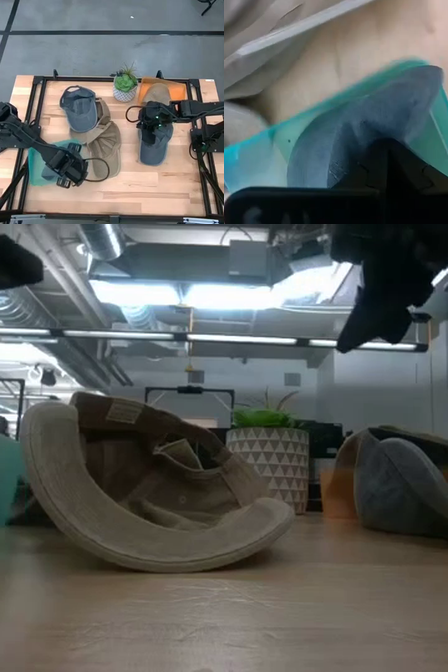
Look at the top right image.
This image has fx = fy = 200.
(1) distance camera the surface at 354,15
In inches, please. Leave out the unit.
Solution: 6.8
(2) How far back from the lens is the surface at 324,67 in inches? Leave out the unit.
Solution: 7.4
(3) Roughly how much farther back than the surface at 383,51 is the surface at 226,103 in inches? Leave out the unit.
Solution: 2.0
(4) Which is at a greater distance from the camera, the surface at 436,170 or the surface at 374,34?
Solution: surface at 374,34
